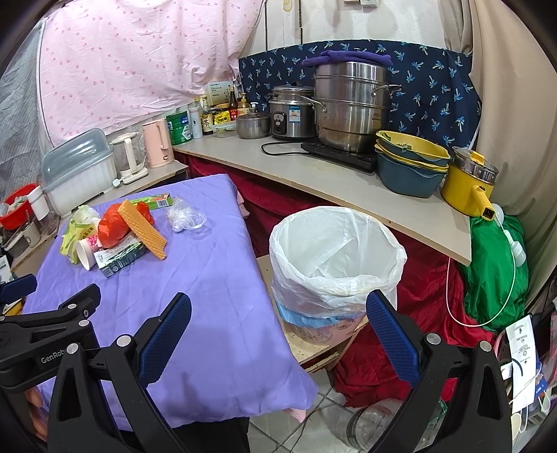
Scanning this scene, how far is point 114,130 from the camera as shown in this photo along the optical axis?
30.72 inches

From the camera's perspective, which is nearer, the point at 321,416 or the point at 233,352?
the point at 233,352

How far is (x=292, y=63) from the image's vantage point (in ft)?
2.957

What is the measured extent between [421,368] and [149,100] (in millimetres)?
1367

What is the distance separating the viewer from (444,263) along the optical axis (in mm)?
496

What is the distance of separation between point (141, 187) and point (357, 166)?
2.788 feet

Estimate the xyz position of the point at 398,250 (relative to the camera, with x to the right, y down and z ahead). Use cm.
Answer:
(22.3, 3.0, 36.2)

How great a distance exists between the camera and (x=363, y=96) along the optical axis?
518mm

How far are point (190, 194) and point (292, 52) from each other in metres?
0.956

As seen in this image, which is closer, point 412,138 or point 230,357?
point 230,357

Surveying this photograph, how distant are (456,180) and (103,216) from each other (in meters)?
0.856

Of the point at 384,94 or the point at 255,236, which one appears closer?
the point at 384,94

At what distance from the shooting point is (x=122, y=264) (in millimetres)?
358

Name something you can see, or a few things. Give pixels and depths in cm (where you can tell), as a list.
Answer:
- yellow pot (470, 188)
- curved counter (330, 180): 57.8 cm
- clear bottle (369, 422)
- white bag (336, 257): 54.2 cm

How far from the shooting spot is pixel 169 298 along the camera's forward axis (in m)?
0.321

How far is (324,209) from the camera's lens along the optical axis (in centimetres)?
48.2

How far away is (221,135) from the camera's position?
3.459 ft

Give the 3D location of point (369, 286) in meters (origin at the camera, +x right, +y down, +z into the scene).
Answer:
(0.131, 0.077, 0.290)
